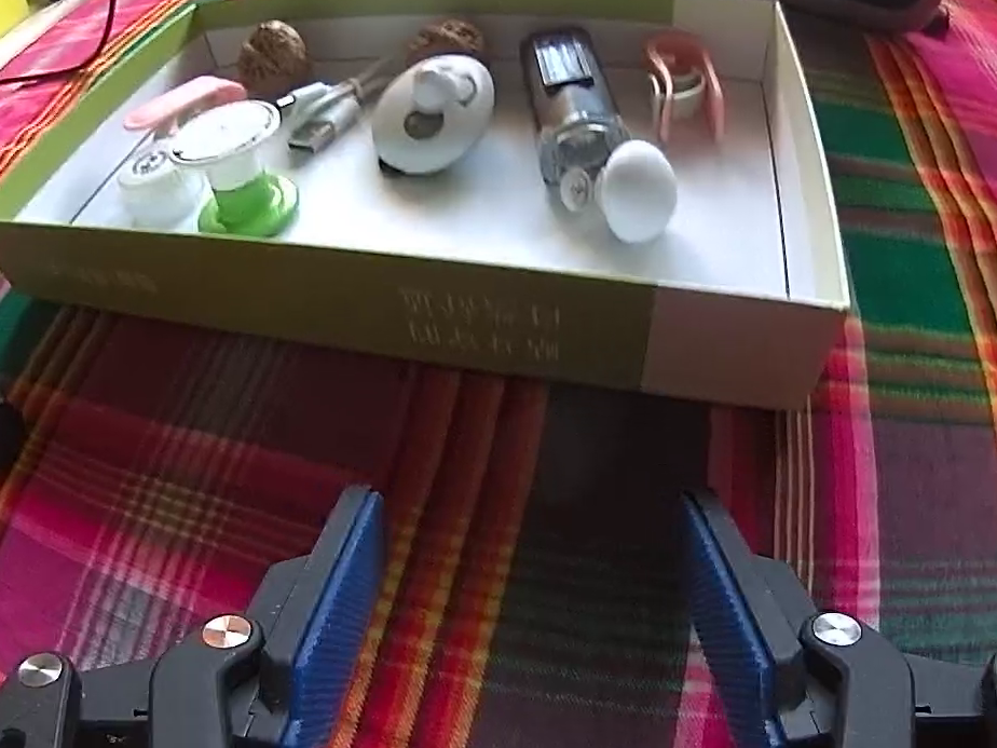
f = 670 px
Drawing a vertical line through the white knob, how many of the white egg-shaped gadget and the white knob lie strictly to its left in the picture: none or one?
one
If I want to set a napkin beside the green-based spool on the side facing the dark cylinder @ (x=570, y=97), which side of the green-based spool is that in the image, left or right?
right
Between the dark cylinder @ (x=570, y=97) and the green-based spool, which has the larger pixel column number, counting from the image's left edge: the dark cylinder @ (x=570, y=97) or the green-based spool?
the dark cylinder
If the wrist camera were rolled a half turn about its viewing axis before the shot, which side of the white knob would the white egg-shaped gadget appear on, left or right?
right
